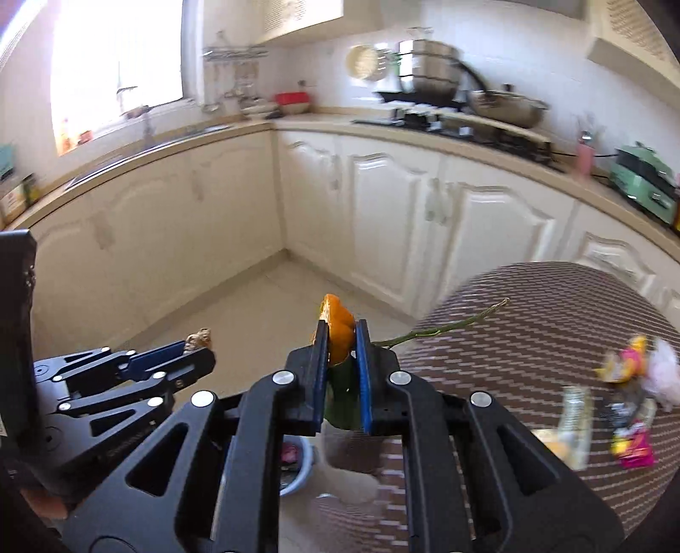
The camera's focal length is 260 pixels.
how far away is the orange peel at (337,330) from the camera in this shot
~11.5 centimeters

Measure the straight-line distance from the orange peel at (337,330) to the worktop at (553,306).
~27.3 centimeters

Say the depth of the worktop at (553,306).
~22.8 centimeters

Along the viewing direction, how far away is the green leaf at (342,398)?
~10.7 centimeters

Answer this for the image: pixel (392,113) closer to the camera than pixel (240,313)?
Yes

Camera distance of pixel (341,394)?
~10.7 centimeters

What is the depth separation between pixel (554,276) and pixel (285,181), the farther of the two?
~93.7 centimeters

